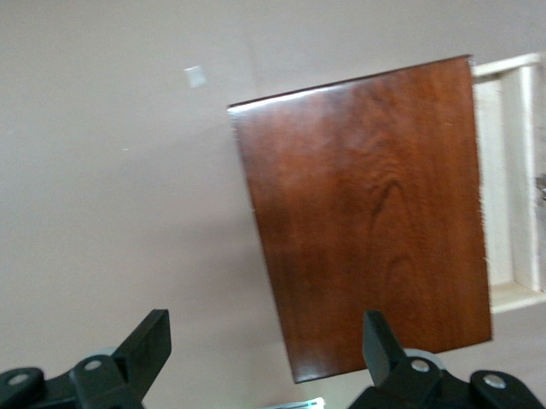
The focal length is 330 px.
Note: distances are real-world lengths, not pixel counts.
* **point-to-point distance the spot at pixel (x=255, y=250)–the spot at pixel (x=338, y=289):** 23cm
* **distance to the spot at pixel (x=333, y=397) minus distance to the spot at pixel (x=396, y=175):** 30cm
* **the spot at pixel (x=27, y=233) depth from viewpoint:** 57cm
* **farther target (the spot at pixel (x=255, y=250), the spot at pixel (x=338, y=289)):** the spot at pixel (x=255, y=250)
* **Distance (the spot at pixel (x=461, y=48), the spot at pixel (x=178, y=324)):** 68cm
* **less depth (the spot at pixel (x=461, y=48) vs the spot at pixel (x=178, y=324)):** the spot at pixel (x=461, y=48)
